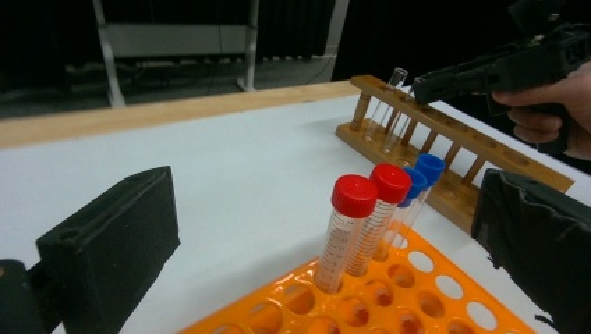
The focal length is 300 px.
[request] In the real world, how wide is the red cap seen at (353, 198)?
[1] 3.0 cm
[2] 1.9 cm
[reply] [2] 1.9 cm
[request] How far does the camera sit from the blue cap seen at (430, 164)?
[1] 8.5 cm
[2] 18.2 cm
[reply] [2] 18.2 cm
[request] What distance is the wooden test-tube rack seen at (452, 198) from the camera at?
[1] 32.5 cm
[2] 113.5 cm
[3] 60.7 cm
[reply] [1] 32.5 cm
